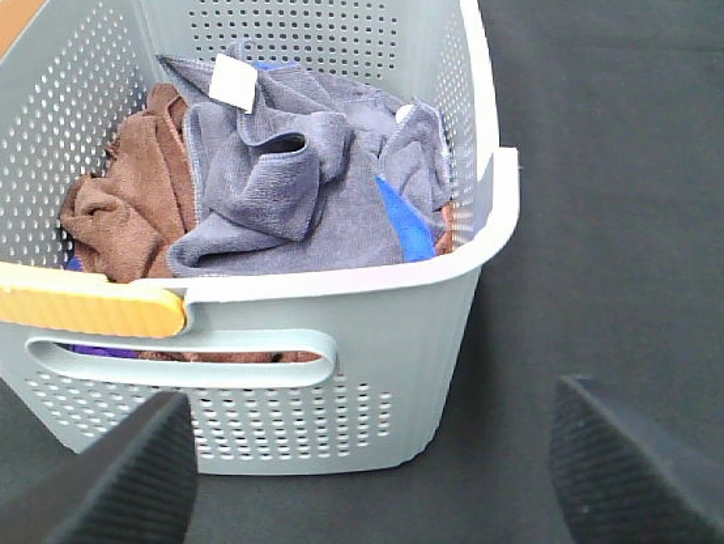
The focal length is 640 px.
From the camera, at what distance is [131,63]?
502mm

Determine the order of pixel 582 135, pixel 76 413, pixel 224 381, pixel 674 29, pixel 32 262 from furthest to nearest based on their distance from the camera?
pixel 674 29 → pixel 582 135 → pixel 32 262 → pixel 76 413 → pixel 224 381

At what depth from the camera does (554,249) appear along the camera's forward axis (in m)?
0.48

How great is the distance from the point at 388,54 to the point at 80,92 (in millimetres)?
246

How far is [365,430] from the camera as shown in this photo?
325 mm

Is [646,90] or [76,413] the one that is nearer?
[76,413]

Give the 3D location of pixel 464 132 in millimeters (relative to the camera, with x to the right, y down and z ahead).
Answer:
(62, -85, 391)

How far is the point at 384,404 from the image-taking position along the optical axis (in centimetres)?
30.7

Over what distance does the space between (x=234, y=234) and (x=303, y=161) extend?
0.07 m

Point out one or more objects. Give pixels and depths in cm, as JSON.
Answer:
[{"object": "grey-lavender towel", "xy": [293, 186], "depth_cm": 36.6}, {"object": "orange handle", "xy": [69, 309], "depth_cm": 22.3}, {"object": "grey perforated basket", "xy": [331, 315], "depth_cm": 23.8}, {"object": "brown cloth", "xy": [127, 198], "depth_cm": 42.2}, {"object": "blue cloth", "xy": [401, 216], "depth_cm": 43.1}]

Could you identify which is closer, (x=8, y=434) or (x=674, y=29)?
(x=8, y=434)

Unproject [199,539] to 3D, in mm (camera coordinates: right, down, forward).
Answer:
(-87, 142, 350)

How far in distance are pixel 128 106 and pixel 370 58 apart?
201 millimetres

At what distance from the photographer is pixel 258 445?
33.0 cm

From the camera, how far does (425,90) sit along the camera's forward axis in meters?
0.54

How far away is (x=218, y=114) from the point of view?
1.487 ft

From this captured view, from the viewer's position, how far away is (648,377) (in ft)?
1.36

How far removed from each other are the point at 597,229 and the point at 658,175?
0.09m
